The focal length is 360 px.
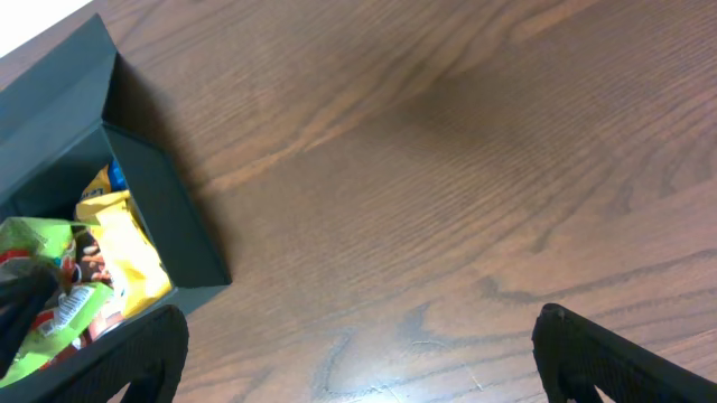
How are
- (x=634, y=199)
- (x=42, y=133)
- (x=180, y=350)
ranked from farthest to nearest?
(x=42, y=133) → (x=634, y=199) → (x=180, y=350)

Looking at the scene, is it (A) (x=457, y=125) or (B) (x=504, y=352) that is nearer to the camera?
(B) (x=504, y=352)

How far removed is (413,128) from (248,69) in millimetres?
201

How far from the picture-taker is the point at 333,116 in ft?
1.210

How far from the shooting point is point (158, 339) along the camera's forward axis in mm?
84

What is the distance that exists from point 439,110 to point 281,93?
6.59 inches

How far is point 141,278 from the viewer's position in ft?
1.008

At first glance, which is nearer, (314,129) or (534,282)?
(534,282)

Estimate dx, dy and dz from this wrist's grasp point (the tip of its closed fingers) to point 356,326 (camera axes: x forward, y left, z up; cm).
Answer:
(22.9, -0.2, -7.8)

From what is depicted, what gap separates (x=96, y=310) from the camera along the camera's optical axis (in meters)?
0.308

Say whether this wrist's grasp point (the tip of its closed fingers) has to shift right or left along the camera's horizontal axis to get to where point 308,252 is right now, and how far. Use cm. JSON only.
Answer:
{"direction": "left", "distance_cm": 4.4}

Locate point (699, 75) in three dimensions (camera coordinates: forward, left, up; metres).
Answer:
(0.297, -0.283, 0.102)

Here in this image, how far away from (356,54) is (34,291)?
0.353m

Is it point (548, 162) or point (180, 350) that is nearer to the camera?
point (180, 350)

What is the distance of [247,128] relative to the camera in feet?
1.283

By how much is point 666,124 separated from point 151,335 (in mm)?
381

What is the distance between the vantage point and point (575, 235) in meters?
0.296

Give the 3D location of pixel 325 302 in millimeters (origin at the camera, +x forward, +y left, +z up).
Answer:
(335, 27, -95)

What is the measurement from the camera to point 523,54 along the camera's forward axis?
0.335 m

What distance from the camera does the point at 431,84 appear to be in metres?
0.350

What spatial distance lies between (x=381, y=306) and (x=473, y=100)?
0.207m

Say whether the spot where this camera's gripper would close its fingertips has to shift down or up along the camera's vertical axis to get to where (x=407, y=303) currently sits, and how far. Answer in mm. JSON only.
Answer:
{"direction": "down", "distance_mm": 56}

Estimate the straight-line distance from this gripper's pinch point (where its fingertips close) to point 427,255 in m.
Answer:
0.236

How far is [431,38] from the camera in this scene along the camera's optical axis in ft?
1.180

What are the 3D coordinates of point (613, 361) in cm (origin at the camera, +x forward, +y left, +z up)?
(6.6, -4.8, -3.0)

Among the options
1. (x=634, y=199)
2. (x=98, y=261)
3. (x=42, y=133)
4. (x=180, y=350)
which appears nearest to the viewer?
(x=180, y=350)

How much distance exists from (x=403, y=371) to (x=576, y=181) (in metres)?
0.216
